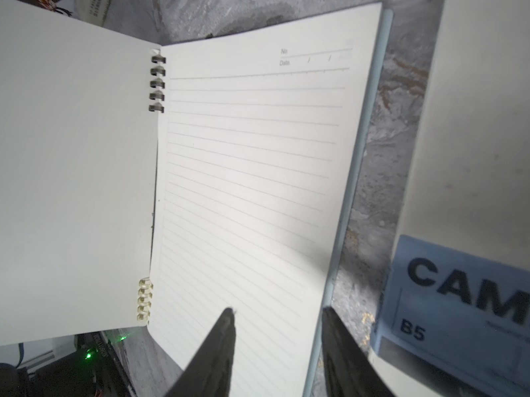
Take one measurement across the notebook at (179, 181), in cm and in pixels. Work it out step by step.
True span ≈ 27.3 cm
Edges: (178, 364), (181, 43)
Apparent span = √((181 − 178)² + (364 − 43)²) = 321 px
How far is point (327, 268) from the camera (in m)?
0.121
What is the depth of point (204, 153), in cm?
17.6
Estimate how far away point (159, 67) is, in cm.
20.2
